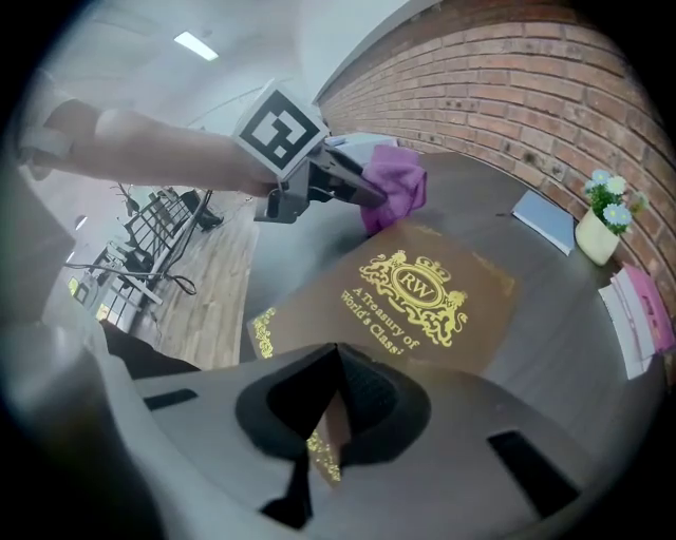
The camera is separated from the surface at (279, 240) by 29.6 cm.
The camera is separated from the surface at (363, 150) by 90.6 cm.
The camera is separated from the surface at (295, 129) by 10.9 cm.
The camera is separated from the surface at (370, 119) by 109.3 cm.
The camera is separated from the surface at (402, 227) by 18.4 cm.
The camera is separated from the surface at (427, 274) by 13.3 cm.
